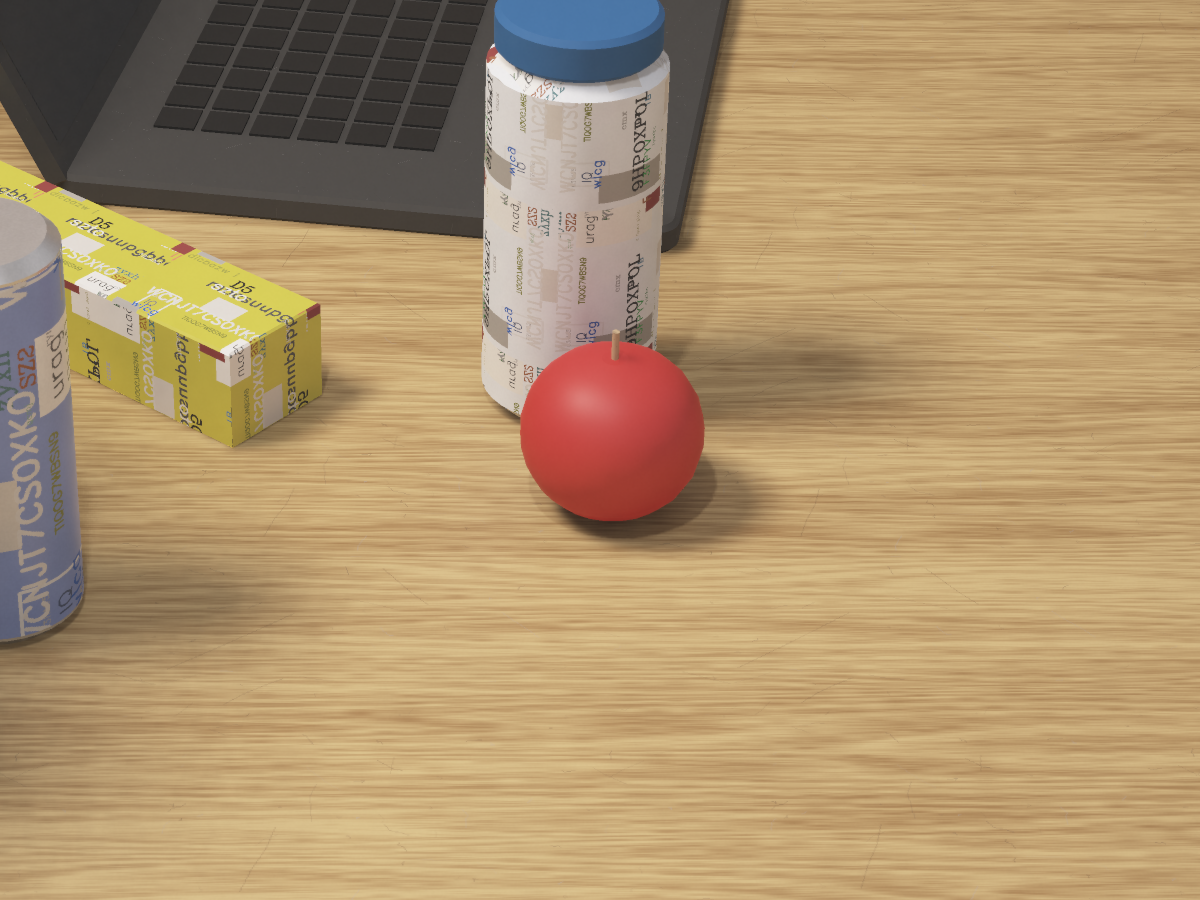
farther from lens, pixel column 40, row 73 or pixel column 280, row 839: pixel column 40, row 73
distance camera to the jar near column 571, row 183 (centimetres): 108
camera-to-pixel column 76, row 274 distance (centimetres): 114
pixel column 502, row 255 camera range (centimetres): 110
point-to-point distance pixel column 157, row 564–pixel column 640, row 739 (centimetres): 18
